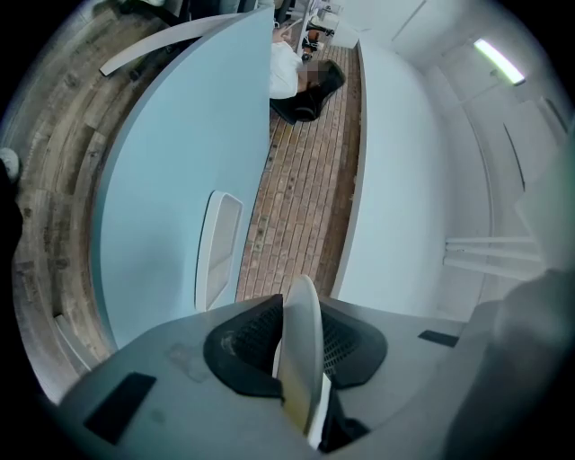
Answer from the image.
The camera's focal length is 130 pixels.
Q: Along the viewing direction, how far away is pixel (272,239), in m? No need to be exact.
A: Estimated at 0.90 m.
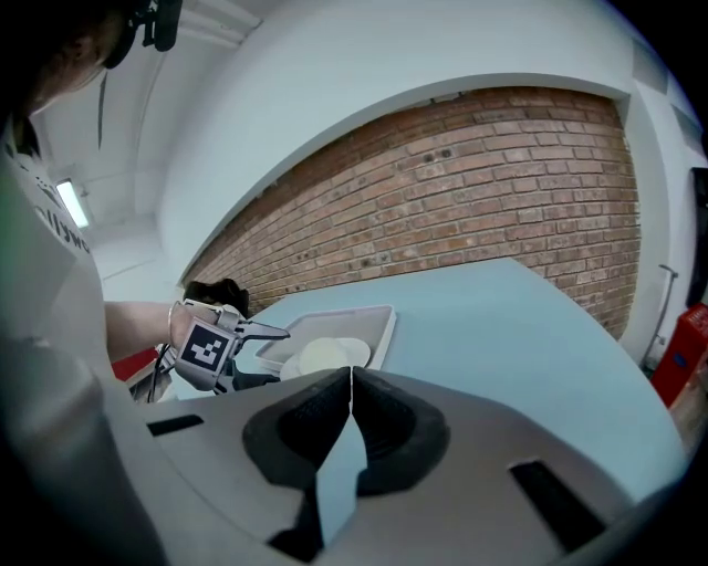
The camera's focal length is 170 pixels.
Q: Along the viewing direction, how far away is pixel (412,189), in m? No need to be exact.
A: Estimated at 0.61 m.
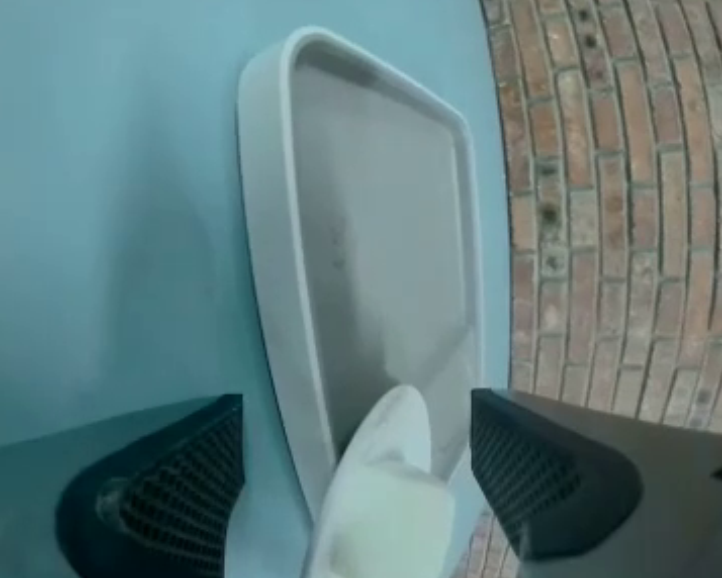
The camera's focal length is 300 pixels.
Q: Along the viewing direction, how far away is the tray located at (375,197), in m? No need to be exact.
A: Estimated at 0.17 m.
